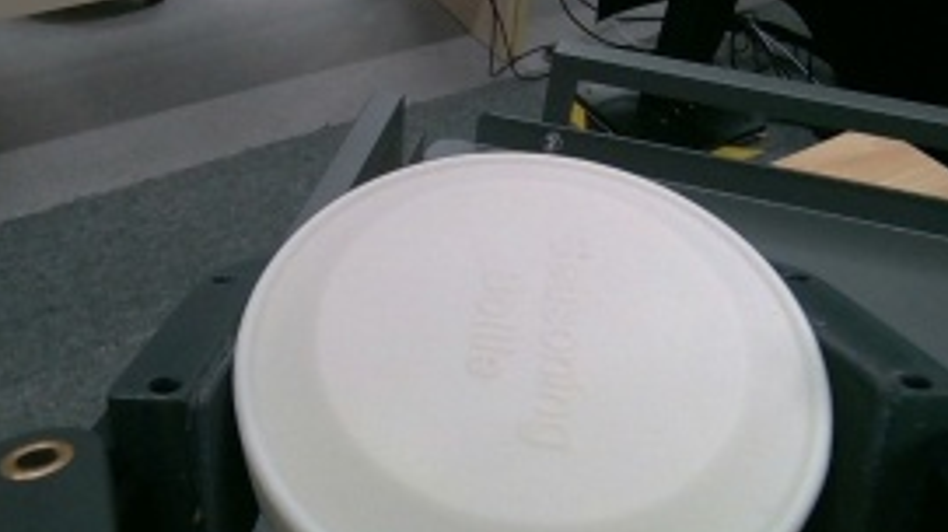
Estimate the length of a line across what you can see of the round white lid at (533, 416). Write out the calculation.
True span ≈ 5.4 cm
Opposite edges: (236, 416), (830, 416)
Span in pixels = 830 − 236 = 594 px
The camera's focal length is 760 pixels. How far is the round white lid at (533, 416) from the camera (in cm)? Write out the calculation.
Distance = focal length × true span / span in pixels = 760 × 5.4 / 594 = 6.9 cm
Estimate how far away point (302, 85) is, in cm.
175.9
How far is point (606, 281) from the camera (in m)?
0.077
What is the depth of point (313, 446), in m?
0.065
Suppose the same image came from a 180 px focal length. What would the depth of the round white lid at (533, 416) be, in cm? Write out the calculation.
Distance = focal length × true span / span in pixels = 180 × 5.4 / 594 = 1.6 cm
